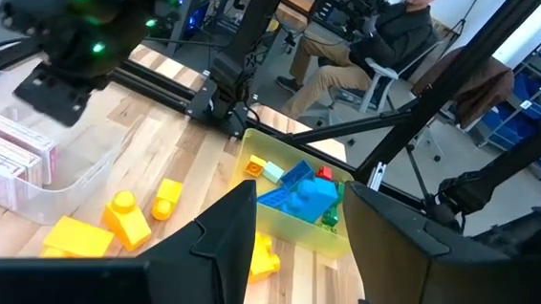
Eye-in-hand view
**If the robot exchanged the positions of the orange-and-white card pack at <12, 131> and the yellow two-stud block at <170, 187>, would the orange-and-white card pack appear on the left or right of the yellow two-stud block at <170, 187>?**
Right.

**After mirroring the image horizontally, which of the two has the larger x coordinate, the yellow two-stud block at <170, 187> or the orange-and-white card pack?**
The orange-and-white card pack.

